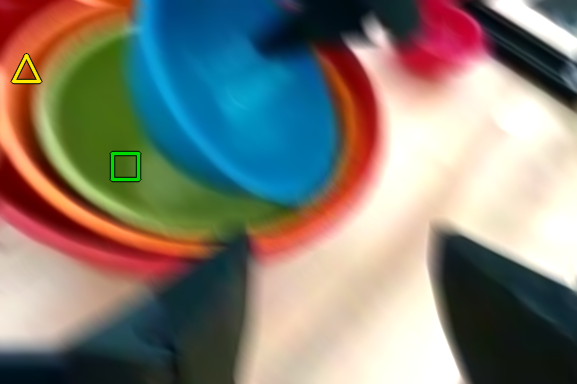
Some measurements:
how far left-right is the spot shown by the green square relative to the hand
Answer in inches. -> left: 5.5
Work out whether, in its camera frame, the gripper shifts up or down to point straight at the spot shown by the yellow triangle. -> up
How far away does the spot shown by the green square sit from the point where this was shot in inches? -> 13.5
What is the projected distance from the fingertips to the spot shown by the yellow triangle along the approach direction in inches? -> 8.0
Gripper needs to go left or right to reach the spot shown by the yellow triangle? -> left
